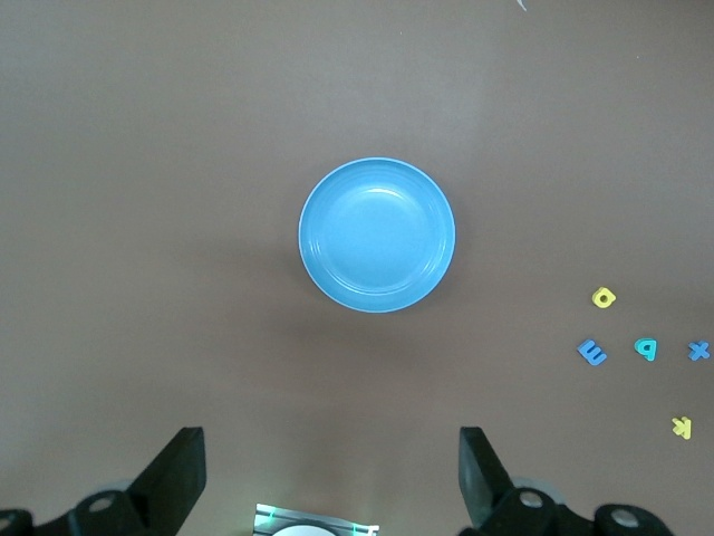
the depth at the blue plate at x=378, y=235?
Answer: 0.561 m.
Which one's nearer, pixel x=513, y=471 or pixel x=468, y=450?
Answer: Pixel x=468, y=450.
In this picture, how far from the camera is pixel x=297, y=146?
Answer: 0.544 m.
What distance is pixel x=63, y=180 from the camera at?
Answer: 0.558 m.
